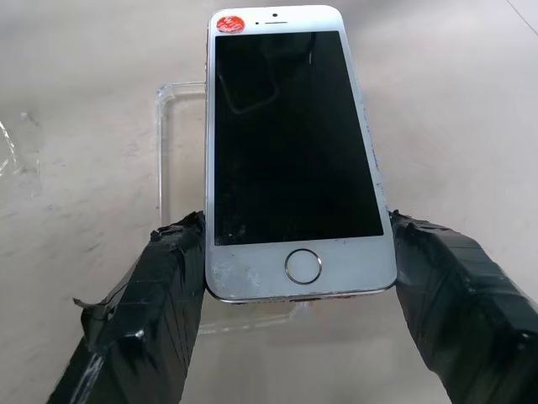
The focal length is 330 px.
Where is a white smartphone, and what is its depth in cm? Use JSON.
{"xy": [299, 229], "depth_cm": 9.5}
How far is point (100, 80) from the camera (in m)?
0.176
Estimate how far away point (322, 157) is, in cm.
10.6
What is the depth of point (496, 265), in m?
0.065
